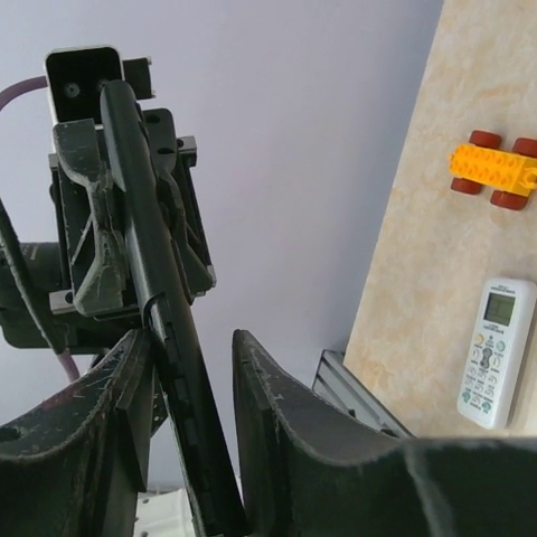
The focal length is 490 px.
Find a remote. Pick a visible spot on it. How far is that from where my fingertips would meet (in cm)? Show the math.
Where the fingertips would meet: at (192, 338), depth ≈ 14.9 cm
Remote: at (509, 297), depth ≈ 40.9 cm
Ahead = object depth − fingertip depth = 40.9 − 14.9 = 26.0 cm
Right of the fingertips ≈ 26.4 cm
Down from the fingertips ≈ 0.1 cm
Distance = √(ahead² + right² + down²) = √(26.0² + 26.4² + 0.1²) = 37.1 cm
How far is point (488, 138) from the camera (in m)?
0.47
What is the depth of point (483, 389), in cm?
41.9
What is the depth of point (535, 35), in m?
0.46
